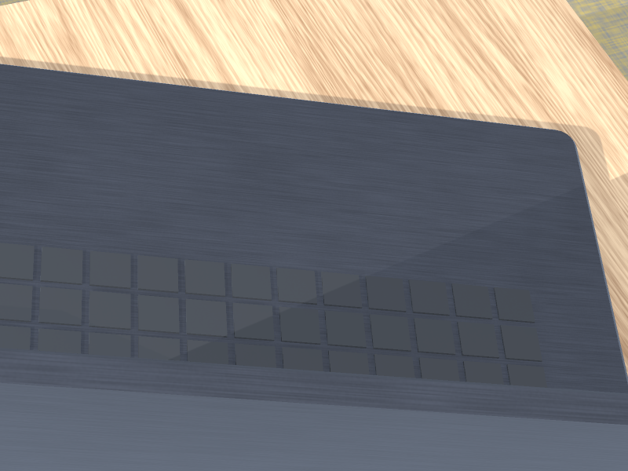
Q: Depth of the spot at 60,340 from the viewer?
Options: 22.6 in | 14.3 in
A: 22.6 in
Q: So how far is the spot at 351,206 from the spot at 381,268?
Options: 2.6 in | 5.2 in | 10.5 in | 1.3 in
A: 1.3 in
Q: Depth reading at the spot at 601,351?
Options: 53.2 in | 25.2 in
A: 25.2 in
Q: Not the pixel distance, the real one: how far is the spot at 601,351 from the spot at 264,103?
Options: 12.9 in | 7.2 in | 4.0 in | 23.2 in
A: 7.2 in
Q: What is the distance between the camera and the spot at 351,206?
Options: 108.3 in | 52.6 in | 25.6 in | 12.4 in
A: 25.6 in
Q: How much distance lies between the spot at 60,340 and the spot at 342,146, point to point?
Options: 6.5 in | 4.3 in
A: 6.5 in
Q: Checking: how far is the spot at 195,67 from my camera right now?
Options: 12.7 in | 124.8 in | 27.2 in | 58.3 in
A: 27.2 in
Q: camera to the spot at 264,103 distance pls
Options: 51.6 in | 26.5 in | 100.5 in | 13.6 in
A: 26.5 in
